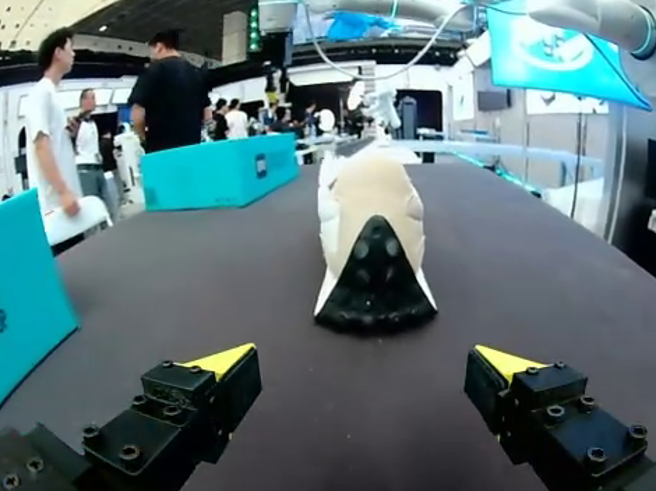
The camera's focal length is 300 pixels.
**Which is closer: point x=485, y=254, point x=596, y=133?**
point x=485, y=254

**Does point x=275, y=288 appear deeper in the image than point x=288, y=25?**
no

**Estimate the distance from the camera to point x=242, y=41. [mm] Leave out the unit.**
6024

**What distance separates point x=116, y=307 from the camera? [mm] Leave out the unit.**
251

